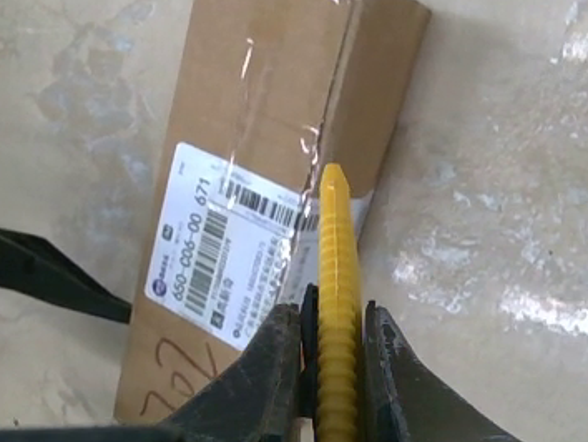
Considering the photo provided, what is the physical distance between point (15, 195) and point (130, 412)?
0.669 feet

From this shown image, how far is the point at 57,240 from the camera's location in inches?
17.39

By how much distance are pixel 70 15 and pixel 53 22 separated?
15 millimetres

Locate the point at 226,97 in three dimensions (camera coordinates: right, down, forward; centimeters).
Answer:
(-2.7, -5.0, 26.9)

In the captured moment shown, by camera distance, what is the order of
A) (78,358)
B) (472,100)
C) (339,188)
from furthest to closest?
(78,358) → (472,100) → (339,188)

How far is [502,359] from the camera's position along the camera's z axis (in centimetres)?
29.5

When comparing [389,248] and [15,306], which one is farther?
[15,306]

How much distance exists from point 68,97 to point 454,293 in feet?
0.87

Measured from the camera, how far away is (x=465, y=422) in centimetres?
7.9

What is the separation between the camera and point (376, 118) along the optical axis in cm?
27.6

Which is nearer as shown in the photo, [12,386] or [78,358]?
[78,358]

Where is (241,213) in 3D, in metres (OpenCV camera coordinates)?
(-0.021, -0.003, 0.273)

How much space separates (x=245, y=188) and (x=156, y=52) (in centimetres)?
14.3

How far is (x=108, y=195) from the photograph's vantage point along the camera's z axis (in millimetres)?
410

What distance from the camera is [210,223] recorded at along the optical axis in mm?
282

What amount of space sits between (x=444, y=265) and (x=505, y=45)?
10.2cm

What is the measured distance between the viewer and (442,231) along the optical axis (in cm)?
30.2

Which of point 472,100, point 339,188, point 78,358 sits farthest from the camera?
point 78,358

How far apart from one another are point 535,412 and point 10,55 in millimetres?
383

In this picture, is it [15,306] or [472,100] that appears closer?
[472,100]

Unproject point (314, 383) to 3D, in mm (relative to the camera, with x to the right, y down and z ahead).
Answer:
(4, 30, 122)

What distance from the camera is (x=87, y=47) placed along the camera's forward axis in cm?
40.2

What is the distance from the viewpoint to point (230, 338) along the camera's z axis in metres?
0.28
